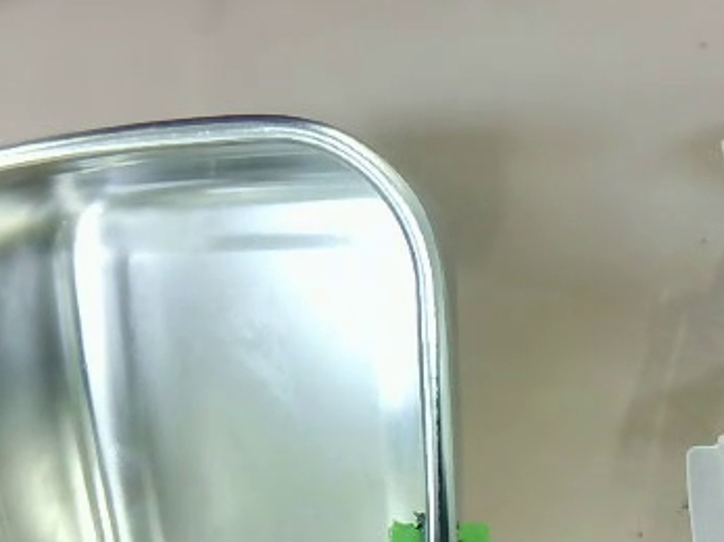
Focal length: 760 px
What depth does the camera see the point at (x=664, y=480) at?
A) 0.32 meters B) 0.16 meters
A
How far is the point at (x=685, y=274) from the point at (x=664, y=480)?
A) 0.30 meters B) 0.17 meters C) 0.10 meters
C
Q: distance between the point at (x=718, y=317) and the point at (x=503, y=407)?
A) 0.07 meters B) 0.11 meters C) 0.24 meters D) 0.16 meters
B
How distant is the point at (x=403, y=36) from the point at (x=55, y=32)?
A) 0.05 meters B) 0.38 meters C) 0.10 meters D) 0.19 meters
D
The point at (x=685, y=274) and the point at (x=55, y=32): which is further from the camera?
A) the point at (x=55, y=32) B) the point at (x=685, y=274)
A
Less than 0.2 meters between the lens and the point at (x=391, y=74)?
A) Yes B) No
B
